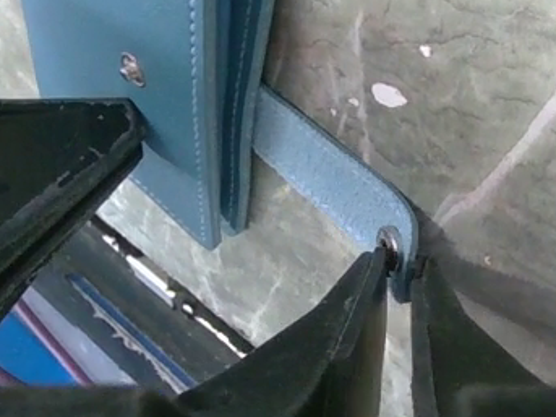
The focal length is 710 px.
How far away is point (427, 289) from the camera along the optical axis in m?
0.115

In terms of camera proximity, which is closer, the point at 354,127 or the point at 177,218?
the point at 354,127

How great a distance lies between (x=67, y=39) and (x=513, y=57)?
12.0 centimetres

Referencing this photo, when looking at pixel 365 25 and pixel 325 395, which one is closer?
pixel 325 395

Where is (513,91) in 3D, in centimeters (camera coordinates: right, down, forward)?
(3.8, -1.9, 10.8)

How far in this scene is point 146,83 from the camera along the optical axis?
6.61 inches

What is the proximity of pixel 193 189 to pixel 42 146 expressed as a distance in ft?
0.114

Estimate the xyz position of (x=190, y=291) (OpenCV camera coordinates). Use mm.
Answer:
(-31, 30, 275)

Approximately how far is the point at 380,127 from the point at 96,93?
85 millimetres

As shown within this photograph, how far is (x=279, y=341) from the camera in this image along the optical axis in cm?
9.7

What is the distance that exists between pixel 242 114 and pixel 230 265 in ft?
0.269

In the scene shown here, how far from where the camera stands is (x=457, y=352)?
0.284 feet

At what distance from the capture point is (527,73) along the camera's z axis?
10.5cm

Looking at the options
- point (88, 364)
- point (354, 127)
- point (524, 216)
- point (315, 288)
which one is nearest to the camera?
point (524, 216)

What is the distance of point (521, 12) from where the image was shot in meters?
0.100

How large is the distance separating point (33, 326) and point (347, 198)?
40.7 centimetres

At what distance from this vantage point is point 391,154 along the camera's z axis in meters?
0.142

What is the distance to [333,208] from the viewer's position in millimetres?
165

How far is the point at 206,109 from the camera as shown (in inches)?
6.15

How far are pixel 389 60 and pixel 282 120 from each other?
1.60 inches

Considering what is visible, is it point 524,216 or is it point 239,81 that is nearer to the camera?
point 524,216

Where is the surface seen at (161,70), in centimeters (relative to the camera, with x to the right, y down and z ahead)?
(-2.4, -3.0, 15.9)

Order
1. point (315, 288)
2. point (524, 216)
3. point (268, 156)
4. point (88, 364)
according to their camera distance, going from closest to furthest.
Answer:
1. point (524, 216)
2. point (268, 156)
3. point (315, 288)
4. point (88, 364)
